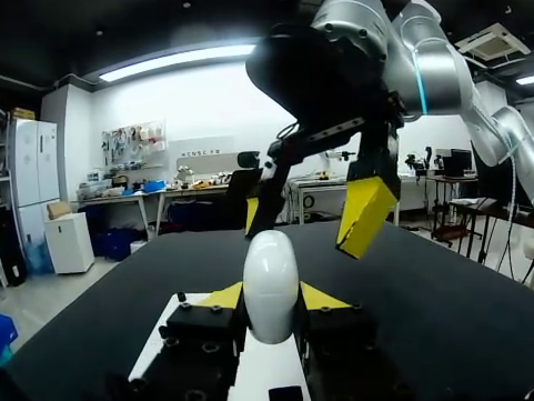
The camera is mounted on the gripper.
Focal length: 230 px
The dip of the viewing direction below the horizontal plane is 9 deg.
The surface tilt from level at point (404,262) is 0 deg.
